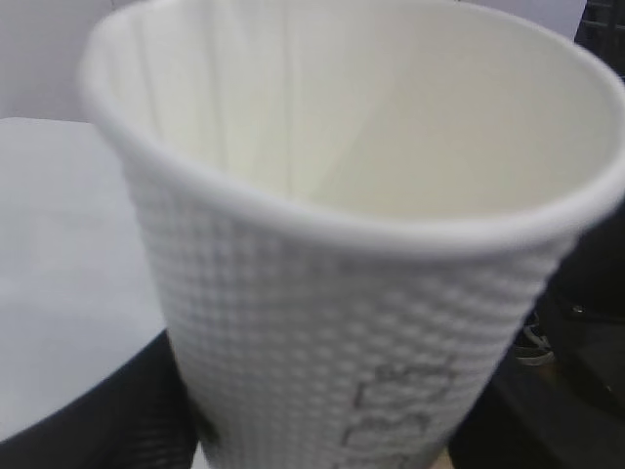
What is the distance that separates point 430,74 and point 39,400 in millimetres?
285

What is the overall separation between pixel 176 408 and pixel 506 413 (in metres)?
0.06

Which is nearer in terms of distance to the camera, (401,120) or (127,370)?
(127,370)

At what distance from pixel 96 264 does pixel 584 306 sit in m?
0.35

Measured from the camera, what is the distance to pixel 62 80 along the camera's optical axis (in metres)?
0.54

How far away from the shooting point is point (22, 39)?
504 mm

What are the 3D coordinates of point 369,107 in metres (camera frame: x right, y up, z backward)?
(0.015, 0.031, -0.130)

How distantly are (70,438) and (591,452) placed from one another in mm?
70

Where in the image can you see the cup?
(342, 323)

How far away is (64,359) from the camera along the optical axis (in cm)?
30.5

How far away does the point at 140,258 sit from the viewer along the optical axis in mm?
389

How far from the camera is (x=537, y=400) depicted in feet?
0.26

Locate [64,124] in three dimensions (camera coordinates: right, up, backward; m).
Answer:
(-0.279, 0.107, -0.537)

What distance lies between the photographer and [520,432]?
73 mm

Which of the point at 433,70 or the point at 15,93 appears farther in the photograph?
the point at 15,93

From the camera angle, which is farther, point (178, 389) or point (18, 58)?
point (18, 58)

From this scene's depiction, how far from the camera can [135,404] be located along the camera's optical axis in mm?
78

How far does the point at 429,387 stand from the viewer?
7.3 centimetres
